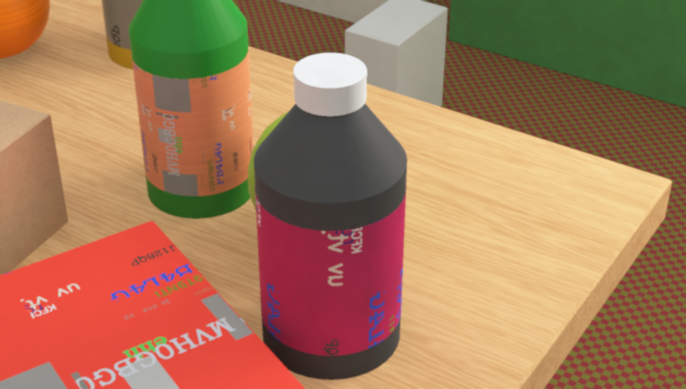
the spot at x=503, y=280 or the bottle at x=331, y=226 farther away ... spot at x=503, y=280
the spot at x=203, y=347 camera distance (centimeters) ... 49.9
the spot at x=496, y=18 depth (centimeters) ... 260.4
